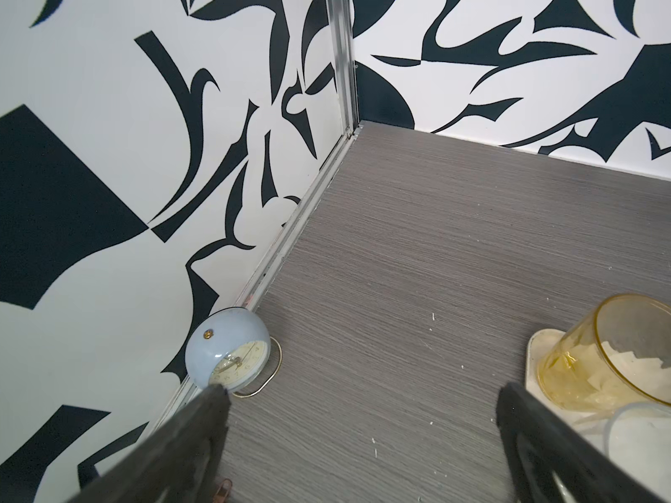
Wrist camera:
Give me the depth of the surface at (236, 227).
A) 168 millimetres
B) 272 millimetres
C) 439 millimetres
C)

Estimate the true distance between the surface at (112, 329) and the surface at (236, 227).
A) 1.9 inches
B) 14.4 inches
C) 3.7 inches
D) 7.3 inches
D)

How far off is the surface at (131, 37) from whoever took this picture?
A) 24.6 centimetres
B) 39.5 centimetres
A)

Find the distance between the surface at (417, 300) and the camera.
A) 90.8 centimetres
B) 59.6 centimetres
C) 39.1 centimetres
C)

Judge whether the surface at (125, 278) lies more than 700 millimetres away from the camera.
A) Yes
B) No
B)

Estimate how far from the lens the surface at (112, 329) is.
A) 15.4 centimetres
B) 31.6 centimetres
B)

